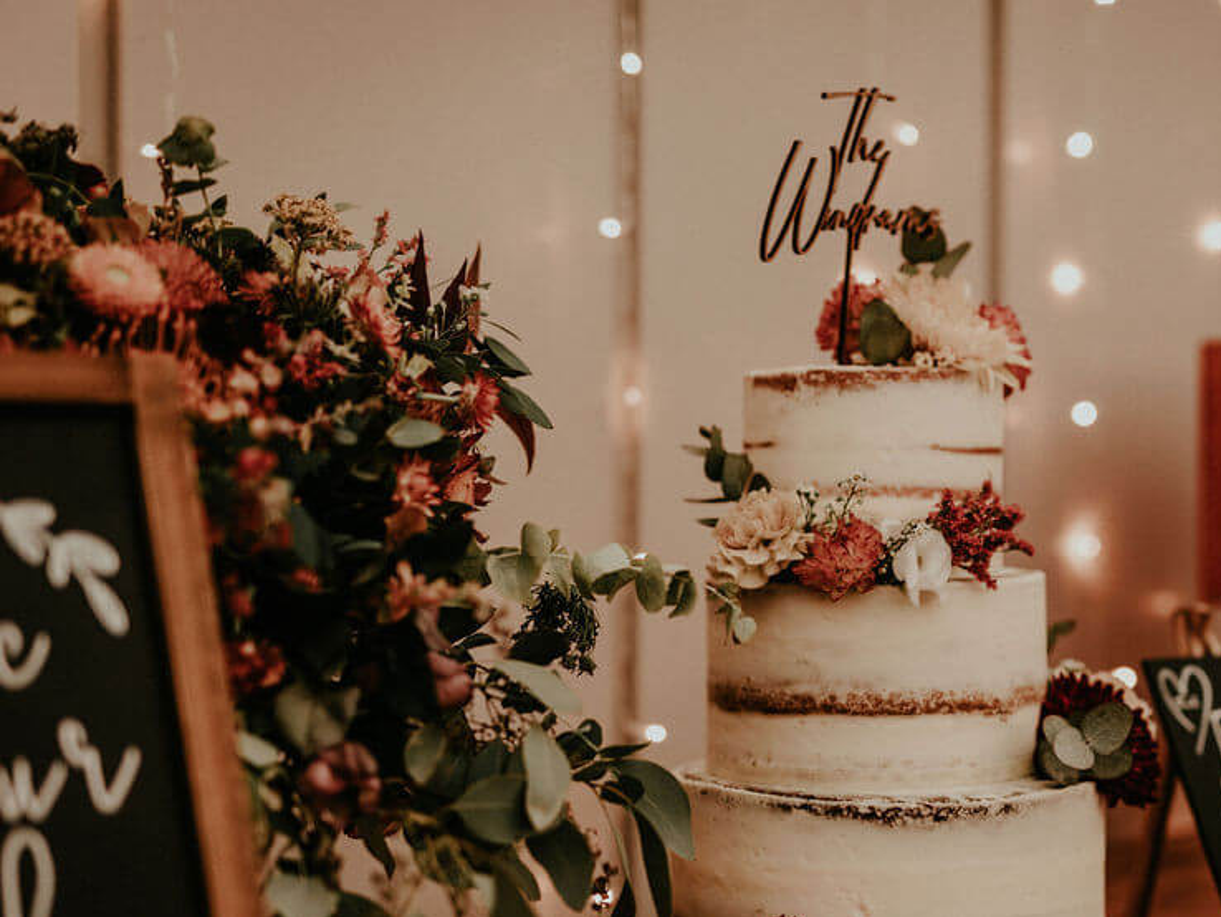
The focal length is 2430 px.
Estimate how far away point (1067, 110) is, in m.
1.92
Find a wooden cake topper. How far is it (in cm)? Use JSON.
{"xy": [828, 206], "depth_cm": 143.1}
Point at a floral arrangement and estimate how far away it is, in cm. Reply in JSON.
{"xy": [839, 538], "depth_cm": 134.6}
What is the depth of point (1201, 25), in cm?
203.6
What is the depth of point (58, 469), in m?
1.05
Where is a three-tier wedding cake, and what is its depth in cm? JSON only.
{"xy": [890, 744], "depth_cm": 136.8}
